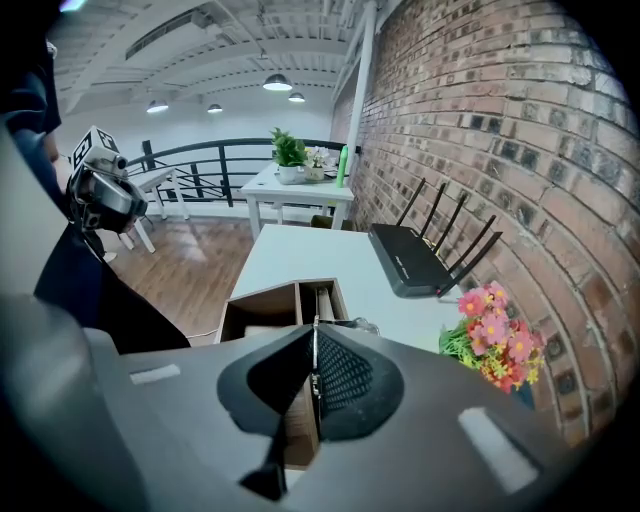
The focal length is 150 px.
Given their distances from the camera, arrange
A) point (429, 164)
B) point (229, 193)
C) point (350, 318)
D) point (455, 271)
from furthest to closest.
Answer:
point (229, 193)
point (429, 164)
point (455, 271)
point (350, 318)

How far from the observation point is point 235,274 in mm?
1178

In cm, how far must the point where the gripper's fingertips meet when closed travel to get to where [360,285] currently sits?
24.8

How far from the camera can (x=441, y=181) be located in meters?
0.422

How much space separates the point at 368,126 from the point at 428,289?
152.8 cm

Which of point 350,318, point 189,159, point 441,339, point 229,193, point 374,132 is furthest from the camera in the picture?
point 189,159

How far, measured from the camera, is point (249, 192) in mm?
710

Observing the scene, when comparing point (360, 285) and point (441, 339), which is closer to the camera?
point (441, 339)

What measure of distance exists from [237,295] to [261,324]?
9.3cm

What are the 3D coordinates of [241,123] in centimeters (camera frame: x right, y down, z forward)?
(-204.2, -345.6, 303.5)

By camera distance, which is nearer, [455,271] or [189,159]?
[455,271]

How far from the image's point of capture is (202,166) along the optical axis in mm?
2229

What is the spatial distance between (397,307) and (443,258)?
0.298 metres

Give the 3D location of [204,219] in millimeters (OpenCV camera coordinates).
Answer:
(-1530, -447, 1732)

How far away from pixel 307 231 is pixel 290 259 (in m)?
0.129

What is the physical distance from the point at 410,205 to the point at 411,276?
0.257 meters

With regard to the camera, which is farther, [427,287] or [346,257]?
[346,257]

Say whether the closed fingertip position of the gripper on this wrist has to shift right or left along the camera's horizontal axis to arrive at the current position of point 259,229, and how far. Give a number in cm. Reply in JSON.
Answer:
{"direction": "left", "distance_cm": 35.2}

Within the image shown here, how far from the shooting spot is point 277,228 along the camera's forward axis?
46.1 cm

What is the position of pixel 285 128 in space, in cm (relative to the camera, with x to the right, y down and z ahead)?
(-86.7, -333.0, 332.5)

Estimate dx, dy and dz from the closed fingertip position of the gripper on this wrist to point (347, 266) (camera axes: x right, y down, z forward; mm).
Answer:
(81, -18, 264)

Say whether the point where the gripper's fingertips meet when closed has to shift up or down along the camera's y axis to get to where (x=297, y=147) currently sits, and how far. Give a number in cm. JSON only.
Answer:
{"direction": "up", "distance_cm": 59.4}

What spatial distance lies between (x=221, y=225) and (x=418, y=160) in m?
1.992

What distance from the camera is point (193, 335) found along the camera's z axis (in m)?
0.761

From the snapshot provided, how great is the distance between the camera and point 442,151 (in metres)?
0.395

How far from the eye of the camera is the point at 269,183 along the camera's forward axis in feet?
2.549

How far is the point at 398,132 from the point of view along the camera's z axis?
2.199 ft
